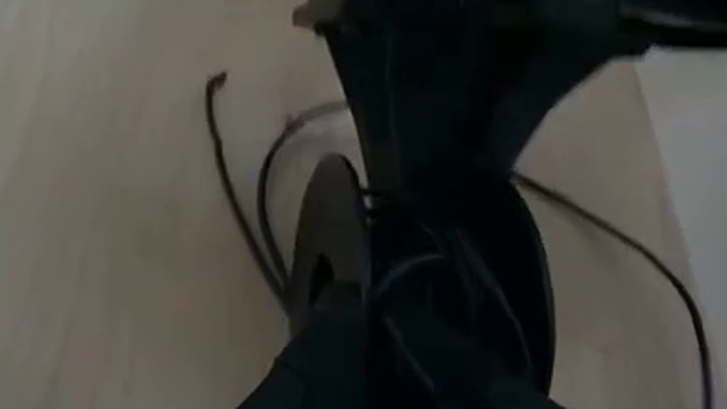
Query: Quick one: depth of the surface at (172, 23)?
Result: 17.9cm.
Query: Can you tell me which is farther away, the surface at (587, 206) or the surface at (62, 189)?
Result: The surface at (587, 206).
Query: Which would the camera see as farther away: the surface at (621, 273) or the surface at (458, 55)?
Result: The surface at (621, 273).
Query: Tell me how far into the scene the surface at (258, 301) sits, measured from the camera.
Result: 14.4cm.
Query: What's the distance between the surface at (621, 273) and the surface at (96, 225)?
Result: 14.7cm.
